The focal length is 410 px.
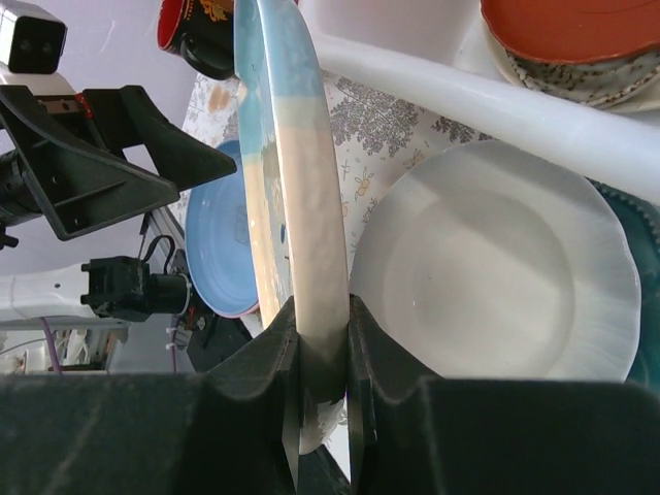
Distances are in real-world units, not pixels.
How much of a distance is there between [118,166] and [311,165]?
0.690ft

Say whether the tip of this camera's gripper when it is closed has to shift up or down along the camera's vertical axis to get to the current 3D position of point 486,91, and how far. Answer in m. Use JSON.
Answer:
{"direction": "up", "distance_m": 0.080}

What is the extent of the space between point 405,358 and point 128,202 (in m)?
0.243

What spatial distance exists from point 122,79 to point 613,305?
803 millimetres

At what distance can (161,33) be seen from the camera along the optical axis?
0.552 metres

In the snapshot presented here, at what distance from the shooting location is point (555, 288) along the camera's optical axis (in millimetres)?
221

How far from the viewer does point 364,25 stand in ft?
0.829

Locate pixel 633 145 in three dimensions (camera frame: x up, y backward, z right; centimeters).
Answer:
(3.0, -11.4, 8.7)

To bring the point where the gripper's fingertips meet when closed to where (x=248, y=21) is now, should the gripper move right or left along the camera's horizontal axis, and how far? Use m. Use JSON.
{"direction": "left", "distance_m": 0.036}

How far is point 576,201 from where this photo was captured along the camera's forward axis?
0.637 feet

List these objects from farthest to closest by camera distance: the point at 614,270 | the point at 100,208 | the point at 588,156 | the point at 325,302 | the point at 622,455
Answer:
the point at 100,208
the point at 614,270
the point at 588,156
the point at 325,302
the point at 622,455

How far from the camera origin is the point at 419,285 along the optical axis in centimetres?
29.1

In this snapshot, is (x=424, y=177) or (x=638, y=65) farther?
(x=424, y=177)

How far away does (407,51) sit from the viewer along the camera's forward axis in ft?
0.909

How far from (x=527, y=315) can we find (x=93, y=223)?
0.285m

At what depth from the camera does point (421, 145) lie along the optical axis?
1.085 feet

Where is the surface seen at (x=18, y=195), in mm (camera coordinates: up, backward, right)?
(45, -318, -248)

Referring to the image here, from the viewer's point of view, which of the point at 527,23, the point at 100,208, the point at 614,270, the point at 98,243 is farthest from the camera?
the point at 98,243

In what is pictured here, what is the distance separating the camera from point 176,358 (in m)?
0.671

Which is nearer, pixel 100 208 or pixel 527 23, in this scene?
pixel 527 23

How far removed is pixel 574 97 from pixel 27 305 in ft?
2.002

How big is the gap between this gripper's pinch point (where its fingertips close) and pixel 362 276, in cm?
15.5

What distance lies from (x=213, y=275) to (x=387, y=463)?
46.9cm

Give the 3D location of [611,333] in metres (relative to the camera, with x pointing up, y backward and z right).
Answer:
(-0.036, -0.178, 0.125)

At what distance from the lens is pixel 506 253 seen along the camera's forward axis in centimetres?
24.8

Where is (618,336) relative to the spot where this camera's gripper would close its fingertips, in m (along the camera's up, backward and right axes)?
(-0.018, -0.027, 0.128)

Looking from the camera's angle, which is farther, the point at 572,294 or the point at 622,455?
the point at 572,294
